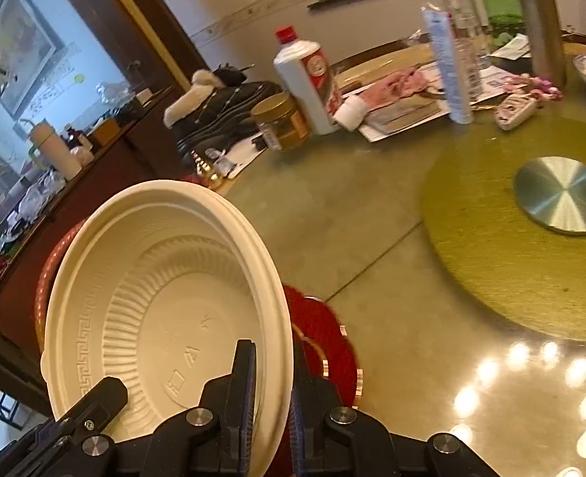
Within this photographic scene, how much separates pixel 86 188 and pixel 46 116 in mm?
391

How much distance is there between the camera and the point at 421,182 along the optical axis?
0.397 meters

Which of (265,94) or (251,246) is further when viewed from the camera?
(265,94)

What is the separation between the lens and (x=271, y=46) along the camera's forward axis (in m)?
1.634

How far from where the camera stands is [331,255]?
0.385 m

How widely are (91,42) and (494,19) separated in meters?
1.660

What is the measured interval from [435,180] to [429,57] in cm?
47.7

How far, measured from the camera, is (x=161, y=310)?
0.571ft

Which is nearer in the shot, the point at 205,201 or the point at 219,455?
the point at 219,455

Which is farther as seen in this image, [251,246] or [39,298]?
[39,298]

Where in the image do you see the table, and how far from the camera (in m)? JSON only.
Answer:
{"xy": [367, 240], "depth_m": 0.376}

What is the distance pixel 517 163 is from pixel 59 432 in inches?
17.87

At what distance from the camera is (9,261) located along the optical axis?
33.10 inches

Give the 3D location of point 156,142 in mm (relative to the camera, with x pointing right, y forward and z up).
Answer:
(-592, 1377, 434)

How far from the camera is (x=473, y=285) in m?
0.261

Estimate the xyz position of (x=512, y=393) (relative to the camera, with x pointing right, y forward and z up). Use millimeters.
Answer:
(173, 202, -114)

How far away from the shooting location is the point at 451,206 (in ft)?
1.084

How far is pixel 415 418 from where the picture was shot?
226mm

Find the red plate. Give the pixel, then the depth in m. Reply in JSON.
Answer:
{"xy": [329, 341], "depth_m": 0.225}
